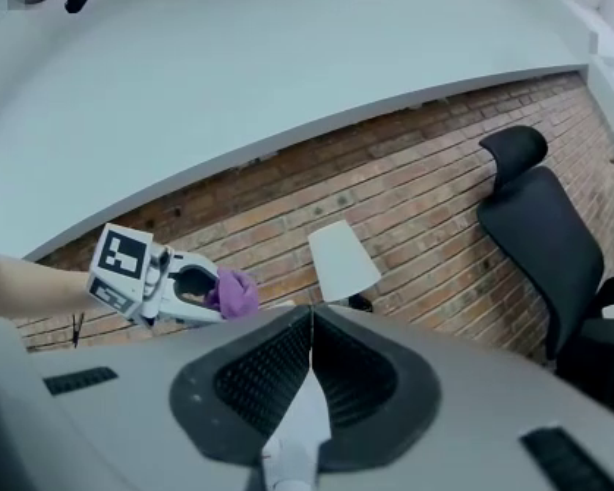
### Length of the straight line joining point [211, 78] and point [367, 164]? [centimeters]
about 61 cm

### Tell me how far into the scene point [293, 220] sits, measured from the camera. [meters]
about 0.69 m

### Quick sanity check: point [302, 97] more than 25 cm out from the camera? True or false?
true

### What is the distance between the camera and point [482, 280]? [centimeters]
about 67 cm

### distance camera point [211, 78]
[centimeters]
about 58 cm

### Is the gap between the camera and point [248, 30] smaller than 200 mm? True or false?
false

